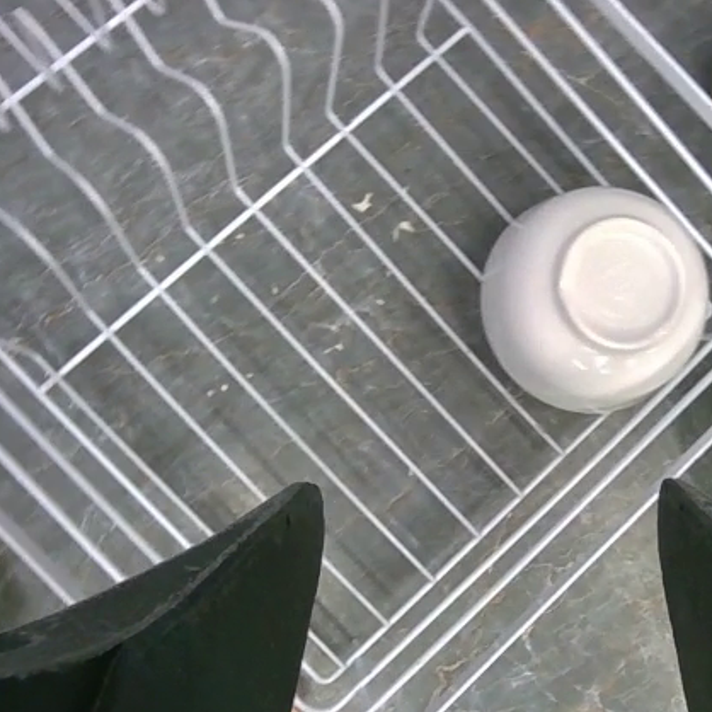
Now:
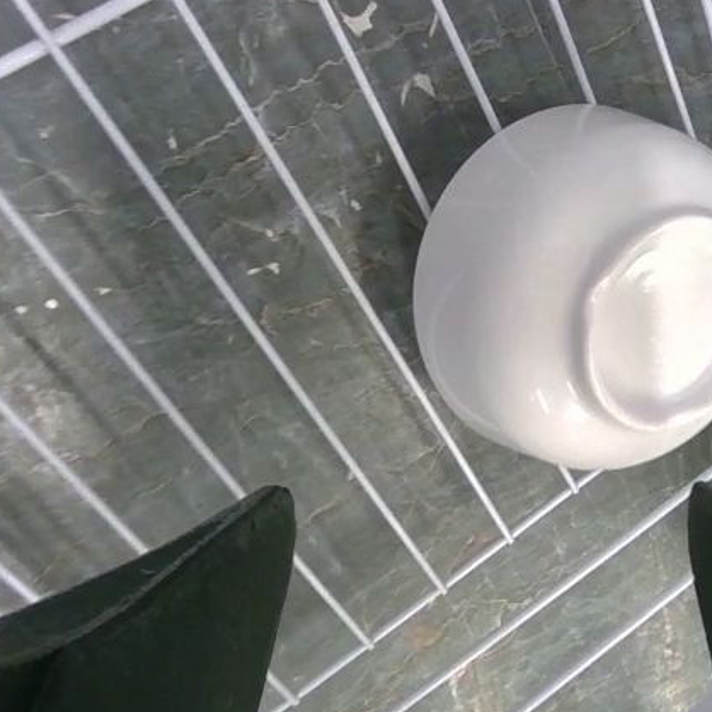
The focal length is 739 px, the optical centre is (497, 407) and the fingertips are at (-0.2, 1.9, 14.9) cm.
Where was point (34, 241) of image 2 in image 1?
[217, 353]
